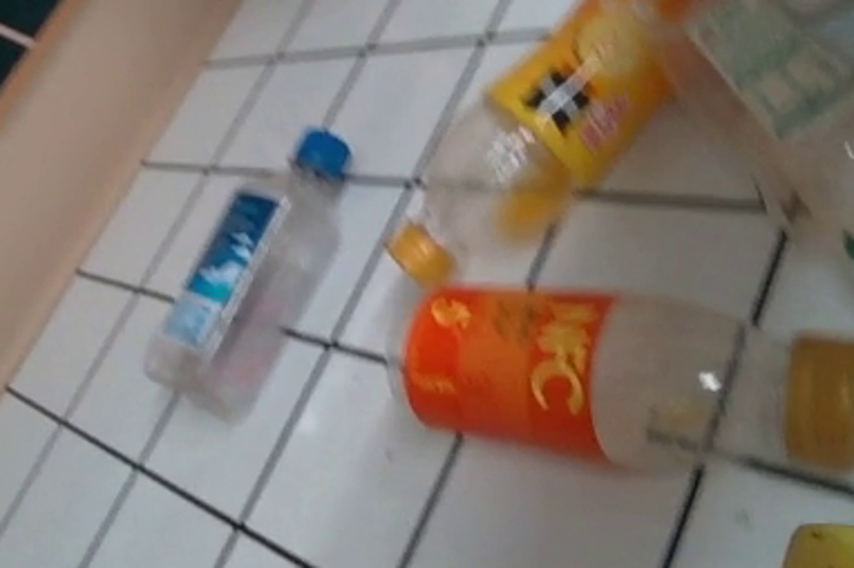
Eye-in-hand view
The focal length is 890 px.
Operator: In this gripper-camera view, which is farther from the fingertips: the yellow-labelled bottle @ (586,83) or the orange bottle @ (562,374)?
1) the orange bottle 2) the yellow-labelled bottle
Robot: 2
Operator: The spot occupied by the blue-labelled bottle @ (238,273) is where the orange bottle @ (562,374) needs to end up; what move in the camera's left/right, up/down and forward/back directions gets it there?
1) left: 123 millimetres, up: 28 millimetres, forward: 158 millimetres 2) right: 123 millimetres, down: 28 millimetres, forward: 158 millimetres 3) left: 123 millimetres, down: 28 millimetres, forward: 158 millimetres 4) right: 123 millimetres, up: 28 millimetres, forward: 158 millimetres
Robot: 1
